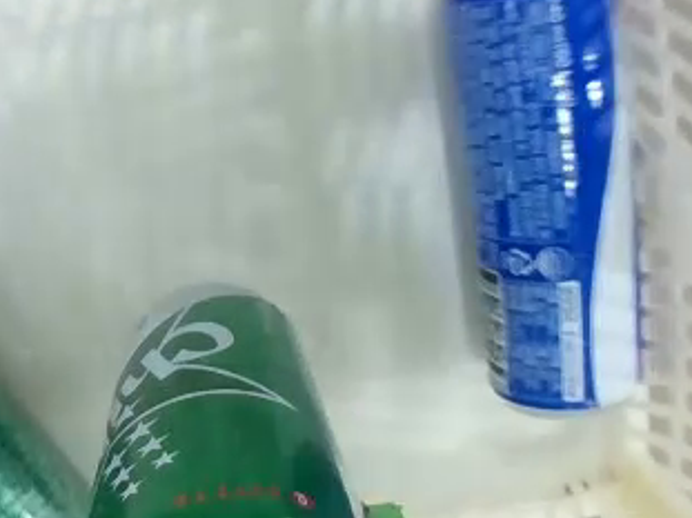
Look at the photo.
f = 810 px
> Please tell me the depth of the green can at (214, 516) as seen from the camera.
105 mm
> Depth-wise, which is further back, the blue can at (555, 214) or the point at (579, 503)?
the point at (579, 503)
> The point at (606, 450) or the point at (670, 165), which one's closer?
the point at (670, 165)
> distance camera the point at (377, 145)
266 mm
